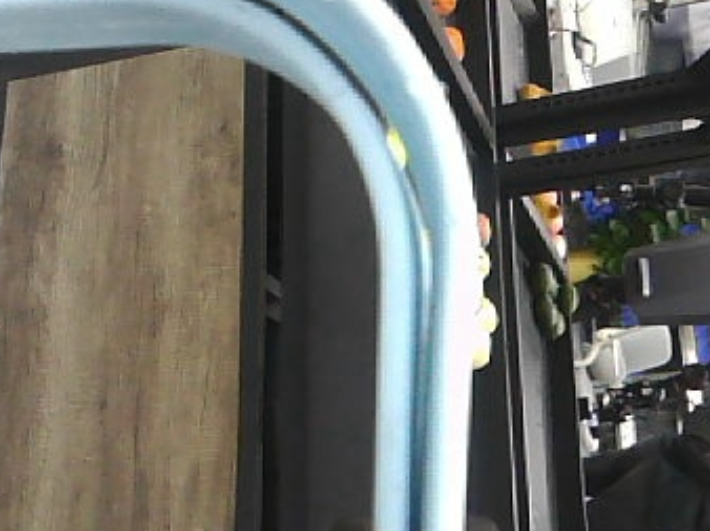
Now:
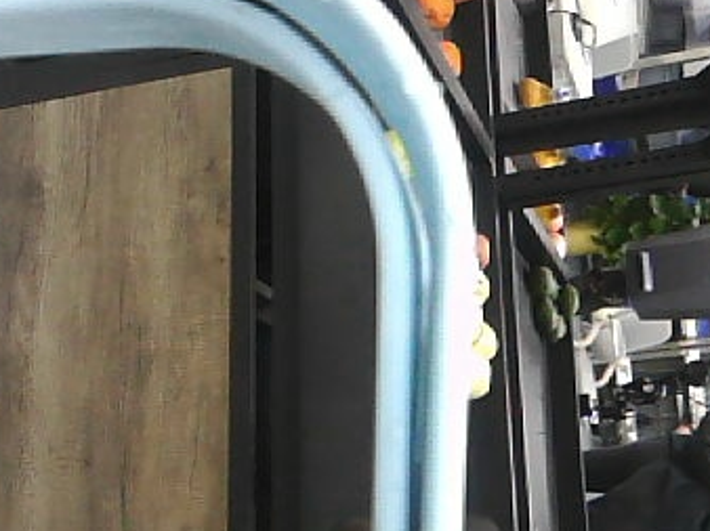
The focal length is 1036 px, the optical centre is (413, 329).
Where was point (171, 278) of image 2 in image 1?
[185, 232]
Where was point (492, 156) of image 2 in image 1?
[493, 143]
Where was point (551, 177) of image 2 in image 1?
[550, 163]
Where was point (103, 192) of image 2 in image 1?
[121, 154]
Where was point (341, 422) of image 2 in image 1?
[346, 363]
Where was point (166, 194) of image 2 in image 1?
[182, 154]
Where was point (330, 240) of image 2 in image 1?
[338, 192]
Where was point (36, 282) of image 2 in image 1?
[56, 239]
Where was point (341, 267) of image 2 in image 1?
[348, 217]
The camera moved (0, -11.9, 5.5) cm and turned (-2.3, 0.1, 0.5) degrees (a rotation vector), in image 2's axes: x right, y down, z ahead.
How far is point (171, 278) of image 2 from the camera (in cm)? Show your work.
Same point in image 1: (185, 232)
Lens distortion: small
Corrected for the turn = (185, 232) rotated by (2.3, -0.1, -0.5) degrees = (181, 192)
Parallax in y = 192 - 278 = -86 px
Pixels from centre = 192 - 329 = -137 px
Depth = (focal length * move down - pixels from centre * move ahead) / parallax = (1036 * (-11.9) - (-137) * 5.5) / (-86) = (-12328.4 - (-753.5)) / (-86) = -11574.9 / (-86) = 134.6 cm
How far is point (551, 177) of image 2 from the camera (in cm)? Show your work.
Same point in image 1: (550, 163)
Lens distortion: small
Corrected for the turn = (550, 163) rotated by (2.3, -0.1, -0.5) degrees = (548, 119)
Parallax in y = 119 - 177 = -58 px
Pixels from centre = 119 - 329 = -210 px
Depth = (focal length * move down - pixels from centre * move ahead) / parallax = (1036 * (-11.9) - (-210) * 5.5) / (-58) = (-12328.4 - (-1155)) / (-58) = -11173.4 / (-58) = 192.6 cm
